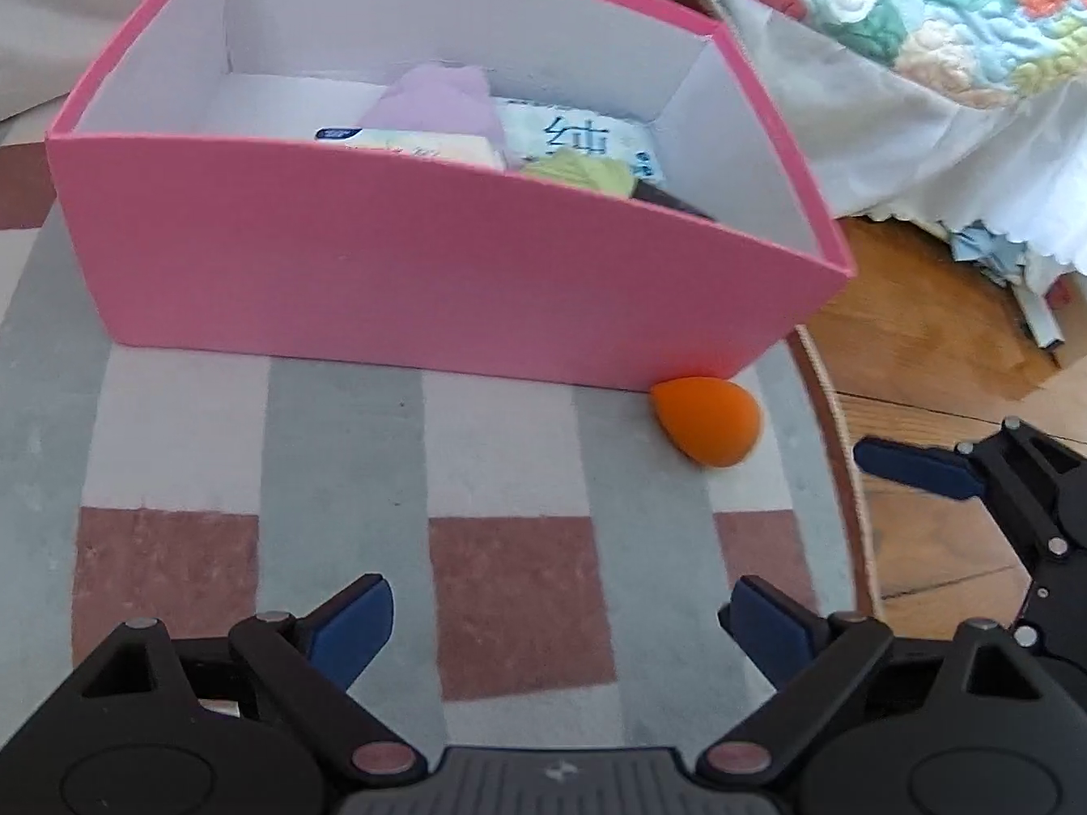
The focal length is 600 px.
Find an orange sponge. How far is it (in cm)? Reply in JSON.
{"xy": [711, 419], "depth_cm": 25.9}
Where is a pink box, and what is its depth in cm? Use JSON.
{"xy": [221, 229], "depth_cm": 15.3}
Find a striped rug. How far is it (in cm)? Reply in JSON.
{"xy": [87, 481], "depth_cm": 17.1}
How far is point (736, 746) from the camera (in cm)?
6.1
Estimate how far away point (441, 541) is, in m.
0.218
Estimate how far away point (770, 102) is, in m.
0.254
